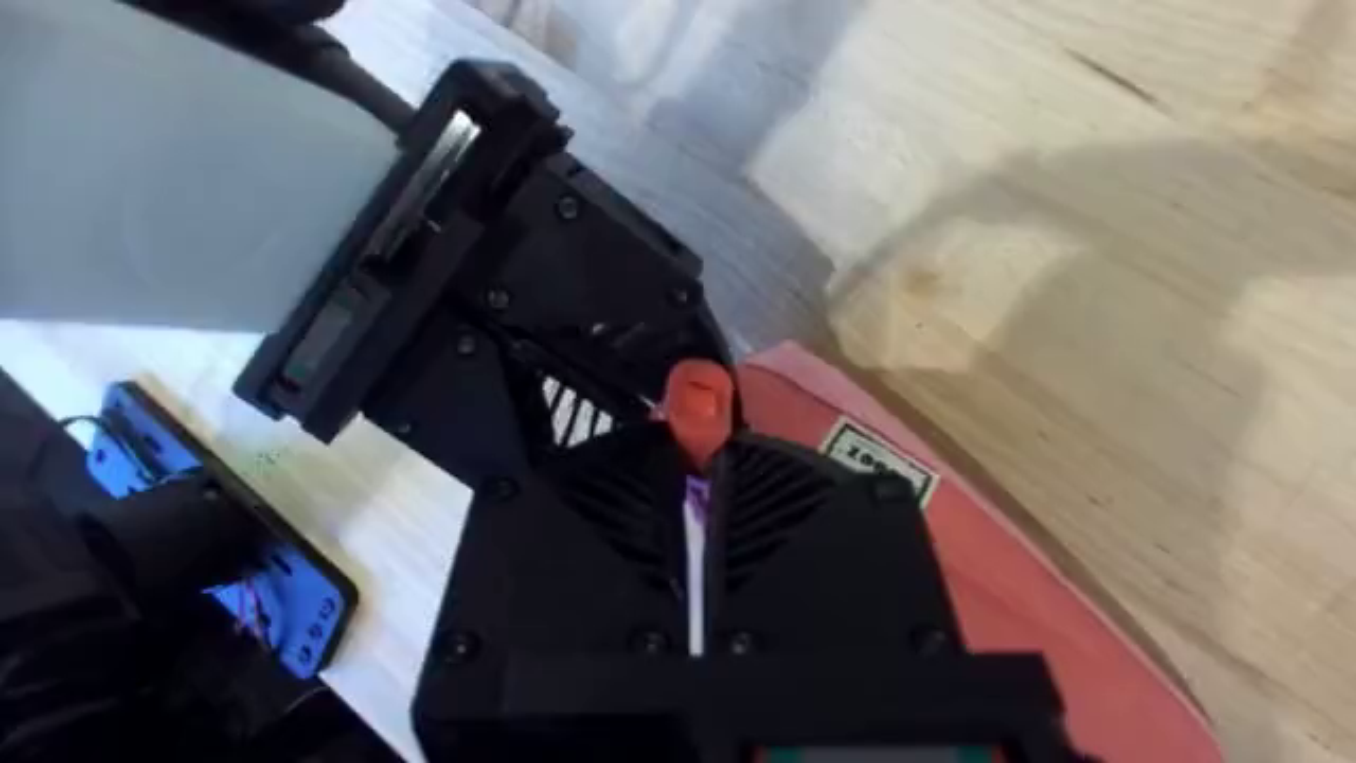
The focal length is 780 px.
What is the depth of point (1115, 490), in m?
0.264
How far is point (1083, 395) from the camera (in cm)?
26.3
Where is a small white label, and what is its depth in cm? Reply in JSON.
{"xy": [859, 446], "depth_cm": 23.6}
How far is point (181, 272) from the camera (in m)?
0.143
